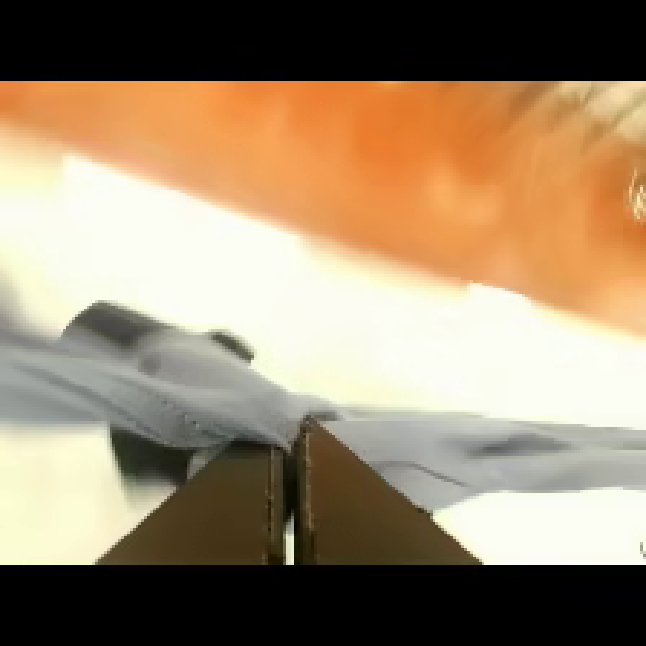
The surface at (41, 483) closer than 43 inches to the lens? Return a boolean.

True

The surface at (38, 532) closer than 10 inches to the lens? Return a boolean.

False

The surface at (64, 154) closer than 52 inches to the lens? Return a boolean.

True

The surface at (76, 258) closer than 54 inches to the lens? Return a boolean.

True

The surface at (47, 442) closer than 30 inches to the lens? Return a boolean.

True

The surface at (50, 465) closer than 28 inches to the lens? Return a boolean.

True

